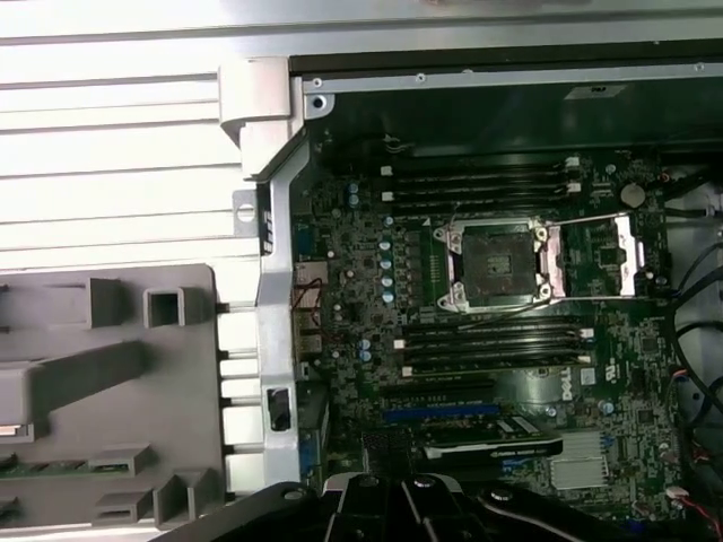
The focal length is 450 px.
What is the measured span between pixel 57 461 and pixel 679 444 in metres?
0.51

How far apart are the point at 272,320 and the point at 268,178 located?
72 millimetres

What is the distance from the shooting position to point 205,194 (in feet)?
1.25

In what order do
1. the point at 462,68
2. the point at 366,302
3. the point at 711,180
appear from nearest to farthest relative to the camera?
the point at 462,68 → the point at 366,302 → the point at 711,180

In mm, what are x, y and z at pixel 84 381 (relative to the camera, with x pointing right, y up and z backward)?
(-180, -69, -291)

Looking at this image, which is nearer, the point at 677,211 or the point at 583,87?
the point at 583,87

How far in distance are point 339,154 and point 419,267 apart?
0.11m

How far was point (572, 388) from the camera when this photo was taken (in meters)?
0.36

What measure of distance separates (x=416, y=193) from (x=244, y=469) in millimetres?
269

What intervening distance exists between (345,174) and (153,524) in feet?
1.05

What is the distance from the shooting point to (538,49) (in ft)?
0.70

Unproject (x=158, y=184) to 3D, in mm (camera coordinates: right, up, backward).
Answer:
(-171, 78, -381)

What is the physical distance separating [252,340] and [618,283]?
30.7cm

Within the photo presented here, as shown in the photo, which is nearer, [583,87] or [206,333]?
[583,87]

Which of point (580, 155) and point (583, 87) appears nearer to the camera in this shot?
point (583, 87)

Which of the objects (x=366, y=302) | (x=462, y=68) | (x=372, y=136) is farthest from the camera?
(x=366, y=302)

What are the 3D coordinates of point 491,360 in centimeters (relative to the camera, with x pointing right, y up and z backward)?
(10.7, -6.9, -36.0)

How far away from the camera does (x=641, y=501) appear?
1.184 ft

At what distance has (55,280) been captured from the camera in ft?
1.22

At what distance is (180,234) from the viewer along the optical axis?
38.0 centimetres

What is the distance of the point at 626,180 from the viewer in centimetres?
36.5

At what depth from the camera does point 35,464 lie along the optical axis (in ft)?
1.19

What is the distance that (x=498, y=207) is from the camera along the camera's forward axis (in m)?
0.36
